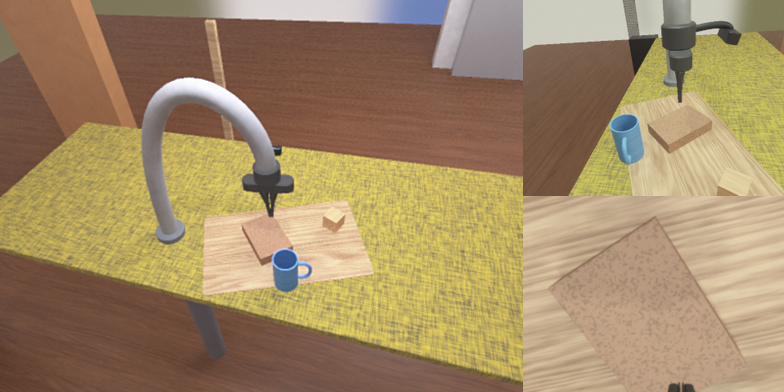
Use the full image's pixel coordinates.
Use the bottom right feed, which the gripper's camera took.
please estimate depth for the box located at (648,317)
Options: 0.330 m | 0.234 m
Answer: 0.234 m
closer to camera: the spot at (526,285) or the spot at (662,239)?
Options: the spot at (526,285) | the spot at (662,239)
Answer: the spot at (662,239)
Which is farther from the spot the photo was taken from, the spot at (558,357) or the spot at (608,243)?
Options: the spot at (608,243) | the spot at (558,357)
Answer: the spot at (558,357)
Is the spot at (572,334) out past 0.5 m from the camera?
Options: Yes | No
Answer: No
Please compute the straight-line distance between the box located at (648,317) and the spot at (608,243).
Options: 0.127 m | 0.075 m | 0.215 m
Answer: 0.075 m
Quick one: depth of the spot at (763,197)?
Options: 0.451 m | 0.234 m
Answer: 0.234 m
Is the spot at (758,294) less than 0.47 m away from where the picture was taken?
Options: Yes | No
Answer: Yes
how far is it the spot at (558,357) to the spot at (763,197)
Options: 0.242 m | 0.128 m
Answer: 0.242 m
